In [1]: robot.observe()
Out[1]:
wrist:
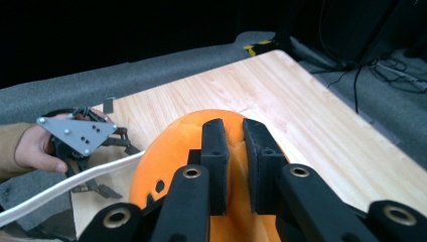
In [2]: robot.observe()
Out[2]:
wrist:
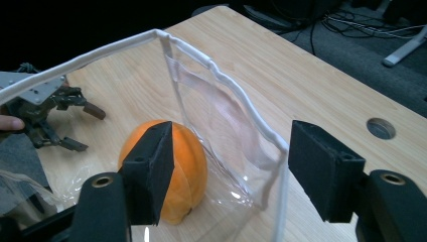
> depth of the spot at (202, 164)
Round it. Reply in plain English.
I'd say 0.3 meters.
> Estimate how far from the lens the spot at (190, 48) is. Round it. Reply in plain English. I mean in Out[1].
Approximately 1.6 meters.
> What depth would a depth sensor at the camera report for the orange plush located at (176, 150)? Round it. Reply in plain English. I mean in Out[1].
It's about 0.1 meters away.
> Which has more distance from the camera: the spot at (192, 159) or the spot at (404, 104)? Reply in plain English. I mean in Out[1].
Probably the spot at (404, 104).
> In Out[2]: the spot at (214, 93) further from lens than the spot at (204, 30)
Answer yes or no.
no
